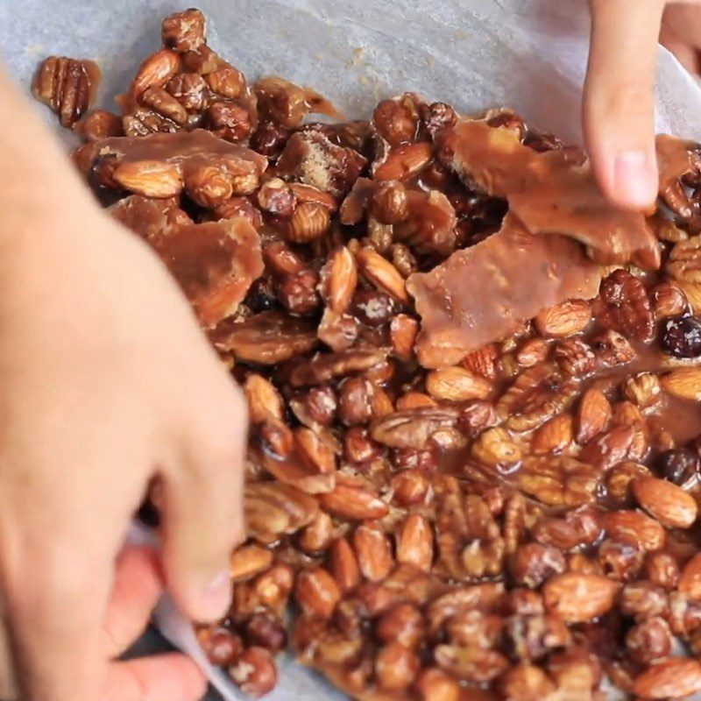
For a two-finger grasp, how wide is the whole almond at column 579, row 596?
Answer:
0.014 metres.
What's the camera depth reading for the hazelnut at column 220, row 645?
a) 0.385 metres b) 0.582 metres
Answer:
a
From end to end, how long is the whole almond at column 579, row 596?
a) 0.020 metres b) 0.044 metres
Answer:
a
